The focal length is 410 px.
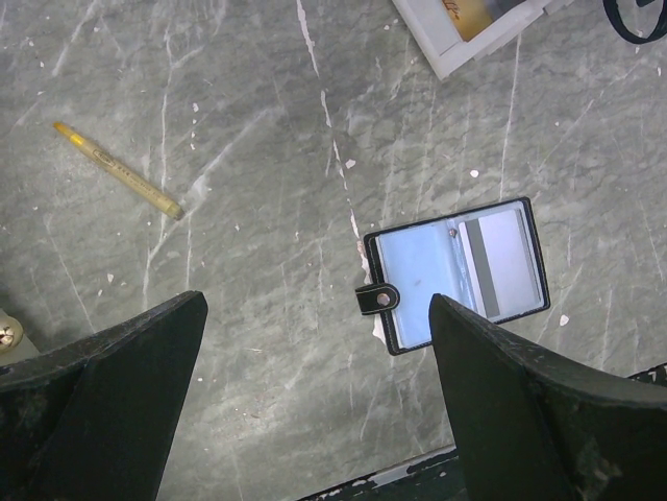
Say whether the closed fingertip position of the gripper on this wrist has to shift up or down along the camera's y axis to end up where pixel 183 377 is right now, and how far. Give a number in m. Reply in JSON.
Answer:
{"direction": "down", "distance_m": 0.021}

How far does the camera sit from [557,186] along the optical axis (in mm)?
374

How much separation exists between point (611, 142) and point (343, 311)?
0.997ft

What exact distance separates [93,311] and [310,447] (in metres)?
0.199

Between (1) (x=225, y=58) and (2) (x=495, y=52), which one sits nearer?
(1) (x=225, y=58)

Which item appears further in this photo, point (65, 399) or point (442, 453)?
point (442, 453)

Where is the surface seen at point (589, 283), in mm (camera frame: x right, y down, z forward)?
(241, 28, 380)

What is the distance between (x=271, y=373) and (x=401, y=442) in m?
0.127

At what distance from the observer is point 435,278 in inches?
13.54

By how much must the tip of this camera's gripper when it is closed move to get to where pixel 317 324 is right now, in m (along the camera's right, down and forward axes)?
(-0.014, 0.039, 0.183)

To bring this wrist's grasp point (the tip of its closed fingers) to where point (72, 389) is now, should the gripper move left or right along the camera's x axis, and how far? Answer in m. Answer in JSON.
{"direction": "left", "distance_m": 0.049}

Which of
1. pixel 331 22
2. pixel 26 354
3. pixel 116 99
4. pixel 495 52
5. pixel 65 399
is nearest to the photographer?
pixel 65 399

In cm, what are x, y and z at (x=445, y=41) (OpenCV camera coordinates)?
(8.7, -16.2, 31.1)

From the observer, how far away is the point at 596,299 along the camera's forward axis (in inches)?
15.02

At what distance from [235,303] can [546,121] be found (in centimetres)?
32.1

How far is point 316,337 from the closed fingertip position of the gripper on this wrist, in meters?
0.190

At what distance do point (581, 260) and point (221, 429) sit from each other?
0.351 meters

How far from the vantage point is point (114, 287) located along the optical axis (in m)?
0.304

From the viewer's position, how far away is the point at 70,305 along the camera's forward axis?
11.73 inches

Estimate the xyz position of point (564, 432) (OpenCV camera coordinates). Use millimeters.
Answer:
(36, 28, 63)

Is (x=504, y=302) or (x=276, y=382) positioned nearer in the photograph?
(x=276, y=382)

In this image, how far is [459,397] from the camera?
0.372 ft

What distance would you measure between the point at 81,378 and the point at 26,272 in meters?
0.277

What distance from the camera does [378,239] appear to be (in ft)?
1.109

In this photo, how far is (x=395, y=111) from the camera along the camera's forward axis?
34.6cm

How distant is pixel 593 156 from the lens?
382 mm

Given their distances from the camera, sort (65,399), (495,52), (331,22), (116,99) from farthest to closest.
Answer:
(495,52)
(331,22)
(116,99)
(65,399)
